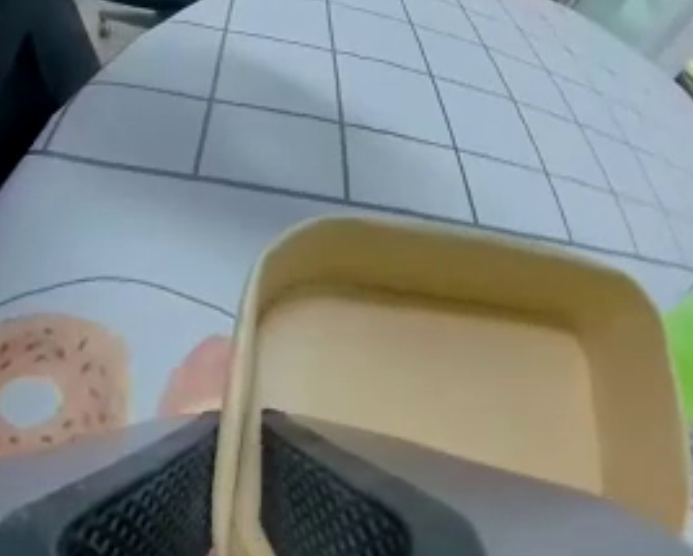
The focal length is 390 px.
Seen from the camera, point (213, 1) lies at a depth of 20.7 centimeters.
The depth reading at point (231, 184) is 15.5 centimeters.
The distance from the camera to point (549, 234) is 21.0 centimeters.
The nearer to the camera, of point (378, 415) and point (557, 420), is point (378, 415).
